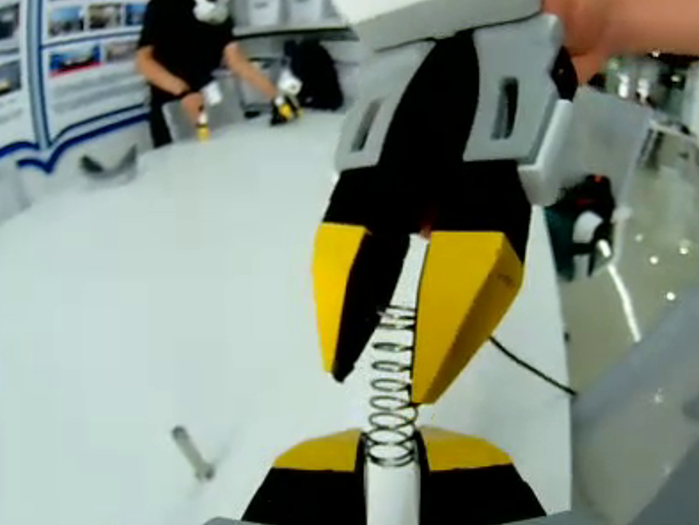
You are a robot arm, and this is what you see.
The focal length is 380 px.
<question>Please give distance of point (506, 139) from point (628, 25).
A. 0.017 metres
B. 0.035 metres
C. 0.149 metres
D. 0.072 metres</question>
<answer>C. 0.149 metres</answer>
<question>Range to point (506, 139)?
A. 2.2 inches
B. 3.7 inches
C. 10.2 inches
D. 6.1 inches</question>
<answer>B. 3.7 inches</answer>
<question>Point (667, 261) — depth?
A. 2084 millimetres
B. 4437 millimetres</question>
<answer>A. 2084 millimetres</answer>
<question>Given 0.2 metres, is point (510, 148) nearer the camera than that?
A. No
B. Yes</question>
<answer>B. Yes</answer>
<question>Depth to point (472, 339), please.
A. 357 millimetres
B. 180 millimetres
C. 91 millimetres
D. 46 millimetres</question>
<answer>C. 91 millimetres</answer>
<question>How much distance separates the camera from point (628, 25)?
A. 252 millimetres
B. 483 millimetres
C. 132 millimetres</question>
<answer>C. 132 millimetres</answer>
